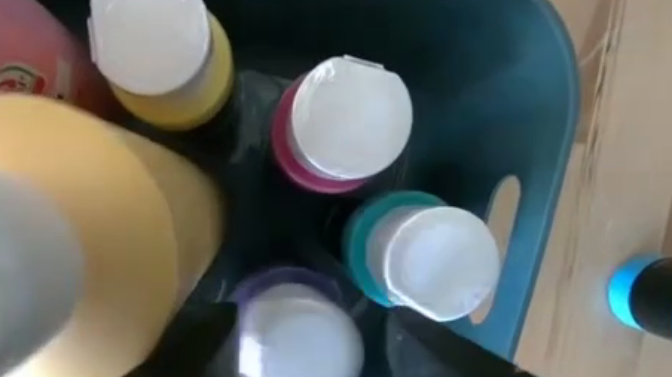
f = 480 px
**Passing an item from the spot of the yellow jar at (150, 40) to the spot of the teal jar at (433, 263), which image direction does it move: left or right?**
right

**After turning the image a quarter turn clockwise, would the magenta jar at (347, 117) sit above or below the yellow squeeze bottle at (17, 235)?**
below

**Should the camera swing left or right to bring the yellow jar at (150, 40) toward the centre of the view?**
left

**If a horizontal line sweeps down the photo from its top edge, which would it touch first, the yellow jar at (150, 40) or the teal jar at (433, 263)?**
the yellow jar

